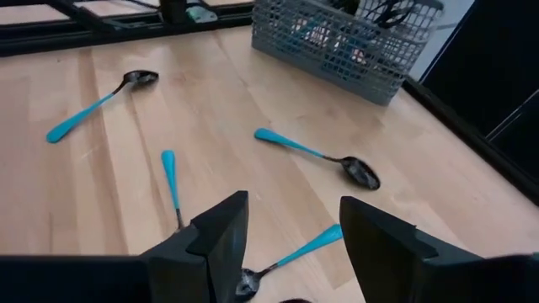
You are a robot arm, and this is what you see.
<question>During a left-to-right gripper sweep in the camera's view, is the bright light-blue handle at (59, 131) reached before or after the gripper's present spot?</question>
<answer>before</answer>
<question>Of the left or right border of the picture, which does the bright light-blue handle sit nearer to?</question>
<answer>left</answer>
